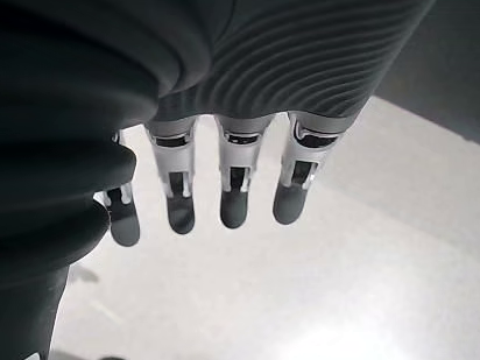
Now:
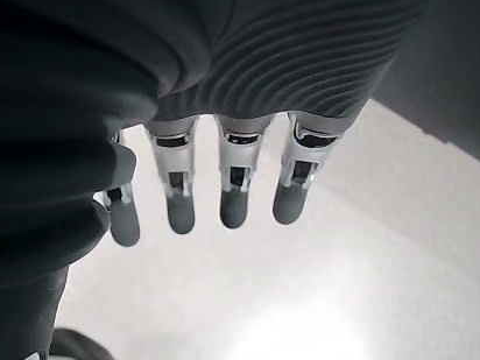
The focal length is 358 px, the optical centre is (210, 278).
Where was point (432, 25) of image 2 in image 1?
[462, 34]
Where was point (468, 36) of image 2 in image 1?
out of view
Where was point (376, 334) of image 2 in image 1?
[434, 352]
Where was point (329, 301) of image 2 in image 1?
[379, 318]
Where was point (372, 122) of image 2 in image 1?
[408, 135]
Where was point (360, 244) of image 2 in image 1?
[407, 257]
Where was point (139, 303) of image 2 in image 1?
[184, 330]
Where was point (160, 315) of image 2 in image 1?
[205, 340]
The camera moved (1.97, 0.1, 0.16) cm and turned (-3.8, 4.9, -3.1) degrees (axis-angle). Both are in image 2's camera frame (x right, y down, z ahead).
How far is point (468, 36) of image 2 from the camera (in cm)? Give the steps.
Match in image 1: out of view, so can't triangulate
Estimated depth ≈ 63.6 cm
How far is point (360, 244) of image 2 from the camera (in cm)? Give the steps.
Match in image 1: (407, 257)
Lens distortion: small
With the camera's turn undone = (407, 257) rotated by (3.8, -4.9, 3.1) degrees = (371, 244)
Parallax in x = 371 - 360 = 11 px
Pixels from centre = 371 - 210 = 161 px
Depth = (focal length × move right - pixels from centre × move ahead) / parallax = (358 × 1.97 - 161 × 0.16) / 11 = (705.26 - 25.76) / 11 = 679.5 / 11 = 61.8 cm
